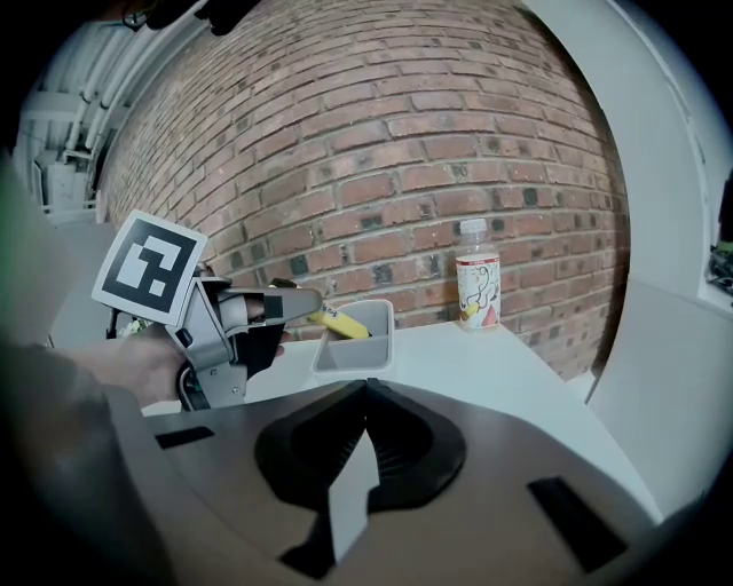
Tell me the distance from the viewpoint to the spot at column 309, row 254.
1. 128.3 centimeters
2. 245.0 centimeters
3. 35.2 centimeters
4. 67.2 centimeters
=> 3
Tell me the distance from the viewpoint to the spot at column 510, row 364.
1. 17.6 centimeters
2. 8.7 centimeters
3. 35.6 centimeters
=> 1
Tell me the distance from the viewpoint to the spot at column 316, row 305.
1. 49.2 centimeters
2. 17.9 centimeters
3. 25.1 centimeters
4. 35.1 centimeters
=> 2
